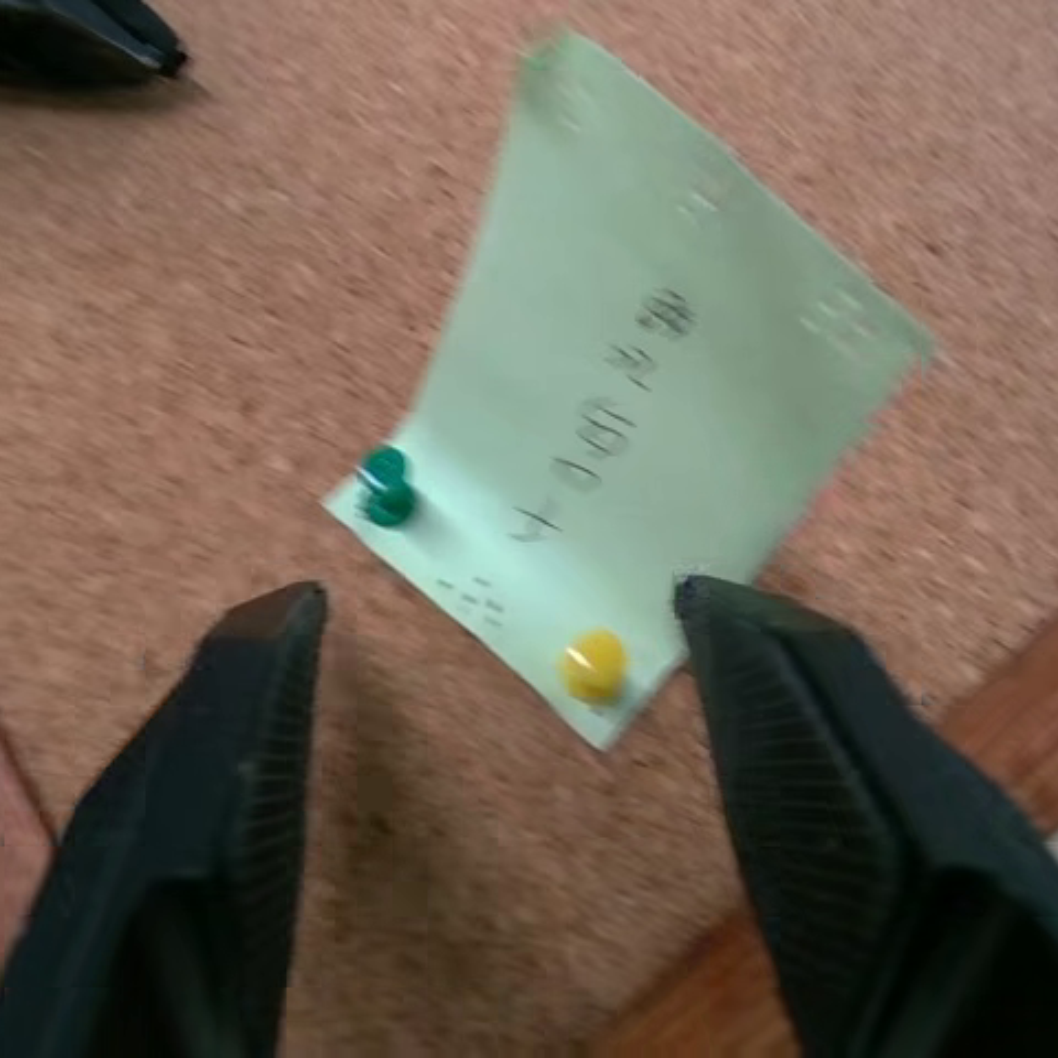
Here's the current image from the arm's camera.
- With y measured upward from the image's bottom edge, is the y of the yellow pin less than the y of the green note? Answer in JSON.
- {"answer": "yes"}
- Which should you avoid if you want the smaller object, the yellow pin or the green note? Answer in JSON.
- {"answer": "the green note"}
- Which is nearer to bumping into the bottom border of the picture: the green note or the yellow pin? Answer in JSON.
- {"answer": "the yellow pin"}
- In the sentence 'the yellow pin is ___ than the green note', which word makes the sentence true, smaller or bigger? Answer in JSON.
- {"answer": "smaller"}
